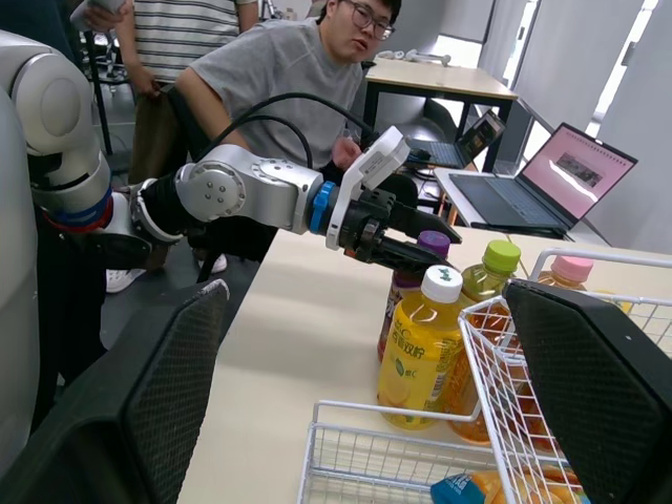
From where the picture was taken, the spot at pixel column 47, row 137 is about 29 centimeters away.
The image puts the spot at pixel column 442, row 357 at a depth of 32 centimeters.
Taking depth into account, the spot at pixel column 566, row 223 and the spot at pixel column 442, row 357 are 90 centimeters apart.
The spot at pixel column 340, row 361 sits 43 centimeters from the camera.
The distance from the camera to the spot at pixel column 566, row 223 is 105 centimeters.
